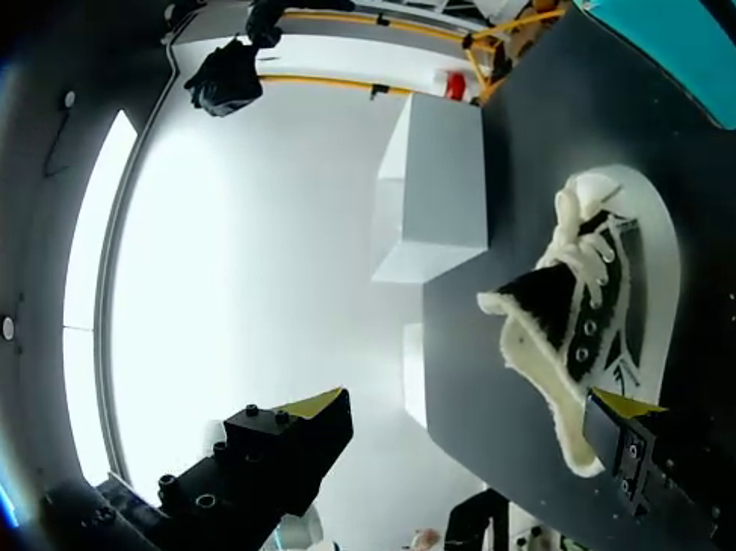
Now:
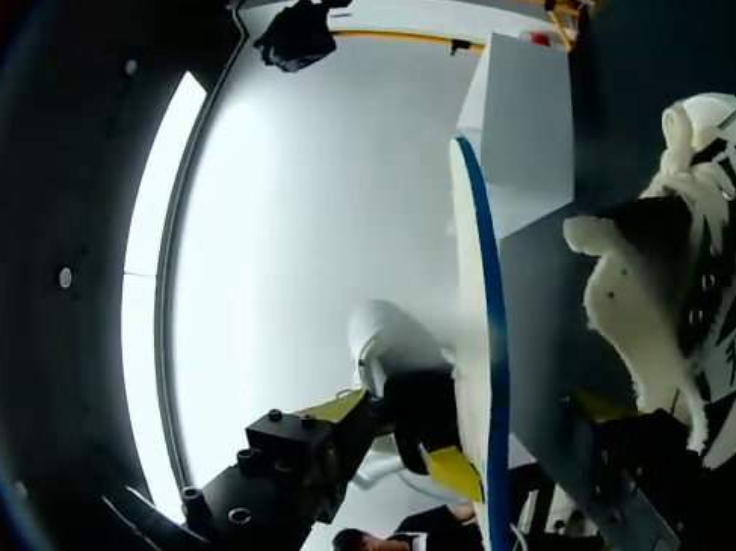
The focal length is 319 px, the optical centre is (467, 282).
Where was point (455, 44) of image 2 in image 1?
[375, 89]
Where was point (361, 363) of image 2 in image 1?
hidden
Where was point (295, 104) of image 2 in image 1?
[224, 150]
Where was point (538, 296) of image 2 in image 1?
[464, 336]
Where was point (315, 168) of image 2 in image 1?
[240, 217]
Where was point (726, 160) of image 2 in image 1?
[606, 230]
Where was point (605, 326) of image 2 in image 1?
[519, 365]
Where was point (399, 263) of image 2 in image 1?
[327, 310]
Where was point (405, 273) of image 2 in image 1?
[334, 320]
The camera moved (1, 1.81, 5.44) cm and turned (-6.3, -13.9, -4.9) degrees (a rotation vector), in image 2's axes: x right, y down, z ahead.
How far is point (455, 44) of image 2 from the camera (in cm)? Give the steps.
In image 1: (375, 89)
Lens distortion: too large to triangulate
Depth ≈ 113.3 cm
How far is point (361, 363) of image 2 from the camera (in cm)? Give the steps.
In image 1: hidden, so can't triangulate
Depth ≈ 31.0 cm
